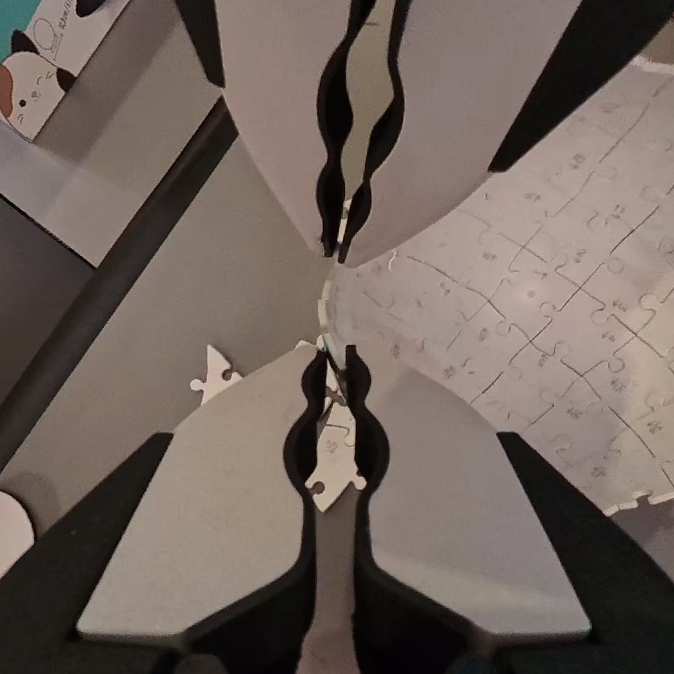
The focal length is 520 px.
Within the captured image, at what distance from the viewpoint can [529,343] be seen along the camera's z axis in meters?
0.210

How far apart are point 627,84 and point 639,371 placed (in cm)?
9.6

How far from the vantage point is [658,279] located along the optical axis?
0.611ft

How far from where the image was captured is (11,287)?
0.293 metres

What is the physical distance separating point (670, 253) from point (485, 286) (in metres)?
0.062

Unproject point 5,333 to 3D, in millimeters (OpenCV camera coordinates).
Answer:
(-180, 1, 287)

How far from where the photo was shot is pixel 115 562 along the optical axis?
6.9 cm

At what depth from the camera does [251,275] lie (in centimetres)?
26.0

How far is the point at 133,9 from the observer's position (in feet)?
1.039

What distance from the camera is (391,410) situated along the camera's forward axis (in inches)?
3.92

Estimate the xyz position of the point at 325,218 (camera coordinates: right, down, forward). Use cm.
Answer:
(-0.3, -2.9, 13.6)

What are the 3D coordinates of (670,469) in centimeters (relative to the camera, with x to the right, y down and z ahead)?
(10.4, 4.3, 15.6)

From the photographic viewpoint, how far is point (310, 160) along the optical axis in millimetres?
123

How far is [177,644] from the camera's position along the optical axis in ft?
0.191
